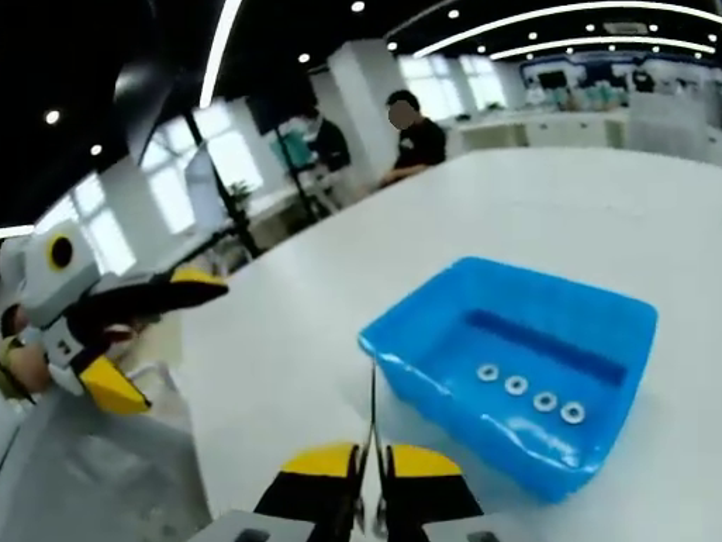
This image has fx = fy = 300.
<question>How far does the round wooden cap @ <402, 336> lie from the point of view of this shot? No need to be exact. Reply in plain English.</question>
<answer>I'd need a view that shows the round wooden cap, and this one doesn't.</answer>
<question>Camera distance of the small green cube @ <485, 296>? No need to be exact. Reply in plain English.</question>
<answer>This image doesn't seem to have a small green cube in it.</answer>
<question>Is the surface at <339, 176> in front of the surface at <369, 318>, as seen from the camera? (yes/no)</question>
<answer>no</answer>
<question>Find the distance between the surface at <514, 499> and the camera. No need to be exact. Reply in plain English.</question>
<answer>Relative to the camera, the surface at <514, 499> sits at a depth of 11 centimeters.</answer>
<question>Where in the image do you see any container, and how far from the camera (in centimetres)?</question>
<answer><518, 361>, 19 centimeters</answer>
